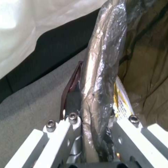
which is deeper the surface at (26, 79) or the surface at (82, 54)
the surface at (82, 54)

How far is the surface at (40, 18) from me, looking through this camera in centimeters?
16.7 cm

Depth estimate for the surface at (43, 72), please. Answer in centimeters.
29.6 cm

